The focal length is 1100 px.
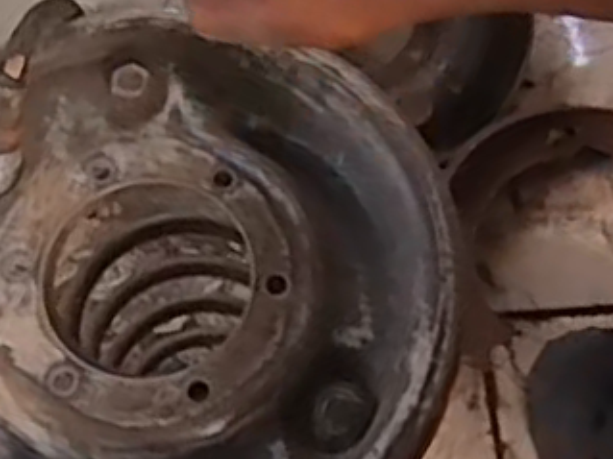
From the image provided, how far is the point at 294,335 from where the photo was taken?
18.79 inches

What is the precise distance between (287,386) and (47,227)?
5.10 inches

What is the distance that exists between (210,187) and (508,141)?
0.393 m

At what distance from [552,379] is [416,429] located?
0.319 meters

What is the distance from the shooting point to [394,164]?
0.499 metres

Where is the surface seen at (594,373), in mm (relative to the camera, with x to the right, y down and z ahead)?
(190, 94, 737)

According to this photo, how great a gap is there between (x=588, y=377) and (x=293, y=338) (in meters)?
0.325

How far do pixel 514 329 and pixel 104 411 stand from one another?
418 mm

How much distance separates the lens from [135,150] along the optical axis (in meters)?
0.508

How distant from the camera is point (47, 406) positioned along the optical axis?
462 millimetres

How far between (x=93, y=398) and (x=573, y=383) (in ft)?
1.246

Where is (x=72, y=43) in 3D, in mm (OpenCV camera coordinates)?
(-114, -90, 525)

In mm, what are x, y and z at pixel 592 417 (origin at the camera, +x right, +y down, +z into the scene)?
(182, 119, 713)

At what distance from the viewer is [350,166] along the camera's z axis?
514 millimetres

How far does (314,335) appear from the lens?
1.571ft

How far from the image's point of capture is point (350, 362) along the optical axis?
1.573ft

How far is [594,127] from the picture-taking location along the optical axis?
83.6 cm

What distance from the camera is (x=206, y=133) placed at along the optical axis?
51.4cm
